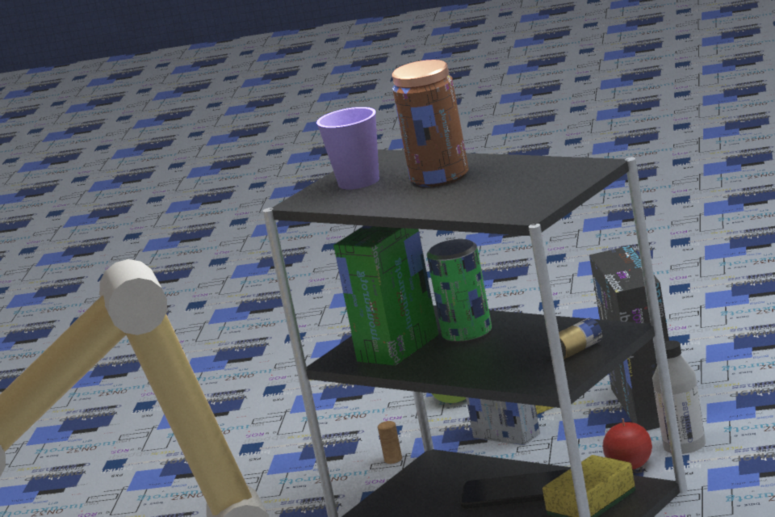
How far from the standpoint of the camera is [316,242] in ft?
14.129

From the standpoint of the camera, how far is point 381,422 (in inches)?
132.16

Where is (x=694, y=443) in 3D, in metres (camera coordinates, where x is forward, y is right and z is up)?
(3.212, 0.412, -0.249)

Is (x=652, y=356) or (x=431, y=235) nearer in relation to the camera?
(x=652, y=356)

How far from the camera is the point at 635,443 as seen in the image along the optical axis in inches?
124.64

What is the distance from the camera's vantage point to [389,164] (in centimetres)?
312.1

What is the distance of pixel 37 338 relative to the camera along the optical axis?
4103 mm

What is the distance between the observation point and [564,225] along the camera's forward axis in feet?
13.608

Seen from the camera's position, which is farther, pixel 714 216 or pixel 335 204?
pixel 714 216

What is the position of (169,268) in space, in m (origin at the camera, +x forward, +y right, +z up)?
(4.322, -0.393, -0.018)

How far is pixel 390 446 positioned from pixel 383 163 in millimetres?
443

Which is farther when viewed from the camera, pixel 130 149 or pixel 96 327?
pixel 130 149

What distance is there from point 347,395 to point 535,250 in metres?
0.879

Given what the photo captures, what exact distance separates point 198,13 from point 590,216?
1.937m

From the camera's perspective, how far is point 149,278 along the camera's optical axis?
113.51 inches

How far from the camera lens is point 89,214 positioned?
4719 millimetres

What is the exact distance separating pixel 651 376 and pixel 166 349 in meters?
0.728
